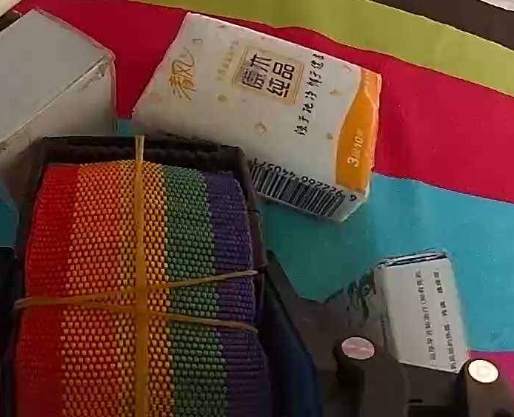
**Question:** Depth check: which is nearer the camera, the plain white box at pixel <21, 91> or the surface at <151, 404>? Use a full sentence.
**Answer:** Of the surface at <151, 404> and the plain white box at pixel <21, 91>, the one nearer the lens is the surface at <151, 404>.

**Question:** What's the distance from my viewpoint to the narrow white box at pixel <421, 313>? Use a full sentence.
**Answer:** The estimated depth of the narrow white box at pixel <421, 313> from the camera is 4.3 inches.

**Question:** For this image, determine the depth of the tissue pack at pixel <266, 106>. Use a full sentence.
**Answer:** In this image, the depth of the tissue pack at pixel <266, 106> is roughly 5.2 inches.

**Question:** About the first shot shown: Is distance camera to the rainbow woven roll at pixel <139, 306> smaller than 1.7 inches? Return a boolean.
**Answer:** False

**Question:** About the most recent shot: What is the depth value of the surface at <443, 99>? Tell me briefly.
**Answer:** The surface at <443, 99> sits 7.6 inches from the camera.

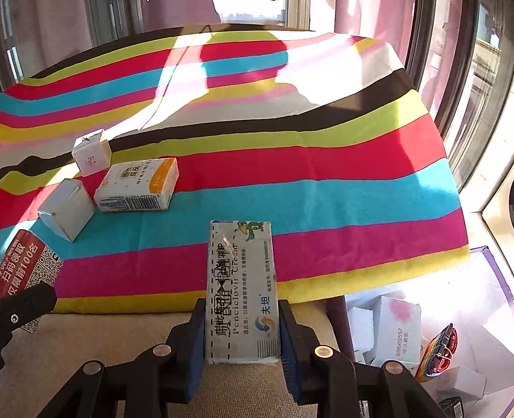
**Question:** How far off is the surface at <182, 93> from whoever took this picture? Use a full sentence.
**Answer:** From the lens, the surface at <182, 93> is about 15.5 inches away.

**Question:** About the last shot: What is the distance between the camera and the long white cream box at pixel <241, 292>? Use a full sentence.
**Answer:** Measured from the camera, the long white cream box at pixel <241, 292> is 4.0 inches away.

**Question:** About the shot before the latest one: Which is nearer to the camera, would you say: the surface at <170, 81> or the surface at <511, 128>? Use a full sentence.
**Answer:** Checking the surface at <170, 81> against the surface at <511, 128>, the one with less depth is the surface at <170, 81>.

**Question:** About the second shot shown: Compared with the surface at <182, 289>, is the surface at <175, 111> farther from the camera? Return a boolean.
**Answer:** True

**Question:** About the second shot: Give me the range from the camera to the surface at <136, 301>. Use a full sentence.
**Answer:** Measured from the camera, the surface at <136, 301> is 5.6 inches away.

